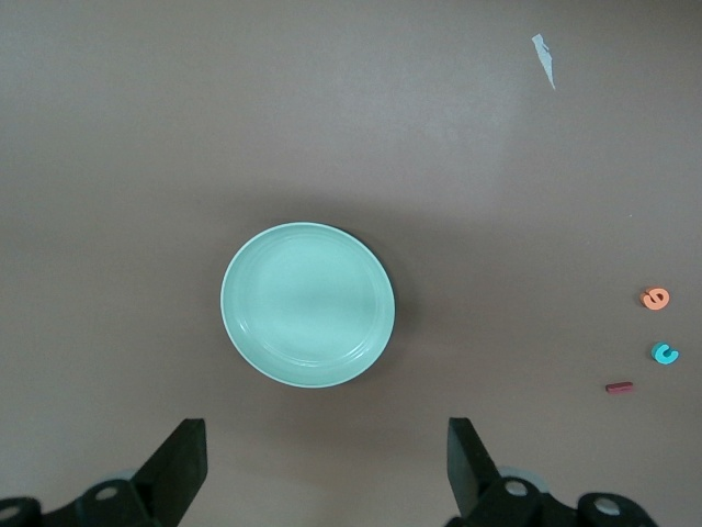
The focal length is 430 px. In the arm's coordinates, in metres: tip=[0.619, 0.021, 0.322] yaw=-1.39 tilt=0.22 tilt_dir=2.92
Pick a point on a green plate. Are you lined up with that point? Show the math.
Green plate: at (308, 302)
Spot straight below the gripper: (370, 239)
Gap right in the image ≈ -0.071 m
Gap up in the image ≈ -0.071 m
Image right, in the arm's axes = (cos(yaw), sin(yaw)) = (cos(-1.39), sin(-1.39)) = (0.180, -0.984)
Image up, in the arm's axes = (-sin(yaw), cos(yaw)) = (0.984, 0.180)
Move = gap right × image right + gap up × image up = -0.071 × (0.180, -0.984) + (-0.071) × (0.984, 0.180) = (-0.083, 0.057) m
Goal = tip + move = (0.619, 0.021) + (-0.083, 0.057) = (0.536, 0.078) m
Distance to move = √((-0.083)² + 0.057²) = 0.101 m
Lined up (within 0.02 m)? 0.101 ≥ 0.02, so no
